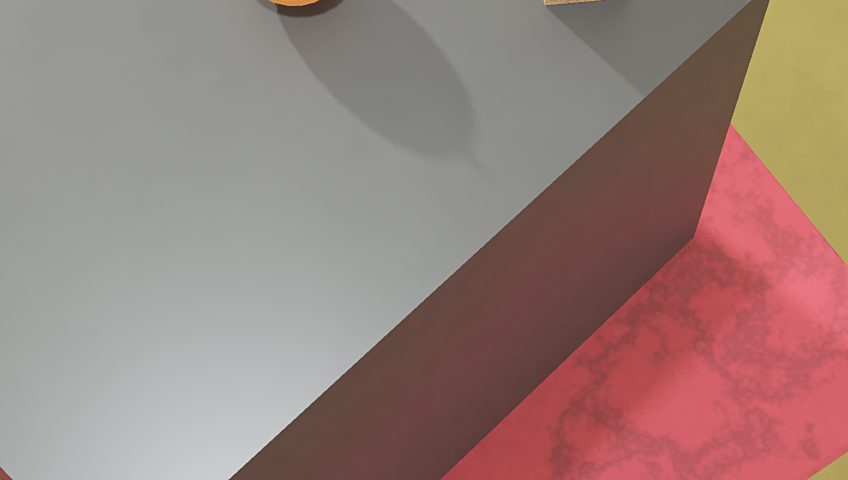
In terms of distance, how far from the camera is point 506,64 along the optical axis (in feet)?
3.674

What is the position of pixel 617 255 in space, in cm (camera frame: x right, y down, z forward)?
(12.8, 1.0, 133.2)

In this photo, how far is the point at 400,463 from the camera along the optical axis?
1279mm

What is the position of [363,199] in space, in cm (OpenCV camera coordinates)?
(-3.3, -2.2, 108.6)

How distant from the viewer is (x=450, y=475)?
1.403m

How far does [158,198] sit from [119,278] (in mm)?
50

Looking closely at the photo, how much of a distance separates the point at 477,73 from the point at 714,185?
425 millimetres

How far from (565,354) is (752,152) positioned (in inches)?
8.75

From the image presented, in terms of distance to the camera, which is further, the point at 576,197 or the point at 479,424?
the point at 479,424

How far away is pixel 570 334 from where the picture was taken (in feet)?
4.567

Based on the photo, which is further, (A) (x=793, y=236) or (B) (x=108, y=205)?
(A) (x=793, y=236)

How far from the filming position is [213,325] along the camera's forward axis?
41.55 inches

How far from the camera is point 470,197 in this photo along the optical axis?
1.087 metres

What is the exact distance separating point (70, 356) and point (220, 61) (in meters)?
0.189

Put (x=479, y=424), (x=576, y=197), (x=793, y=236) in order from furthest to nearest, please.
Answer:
(x=793, y=236) → (x=479, y=424) → (x=576, y=197)

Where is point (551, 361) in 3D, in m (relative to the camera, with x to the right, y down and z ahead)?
(0.089, 0.085, 1.407)

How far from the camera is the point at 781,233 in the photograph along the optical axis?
148.0 centimetres

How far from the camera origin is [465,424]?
134.1 cm

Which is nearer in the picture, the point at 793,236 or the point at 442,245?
the point at 442,245

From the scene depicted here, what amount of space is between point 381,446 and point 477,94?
0.768 ft

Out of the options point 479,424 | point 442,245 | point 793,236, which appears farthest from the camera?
point 793,236

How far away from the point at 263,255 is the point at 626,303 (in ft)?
1.480

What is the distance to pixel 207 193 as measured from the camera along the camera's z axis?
42.77 inches
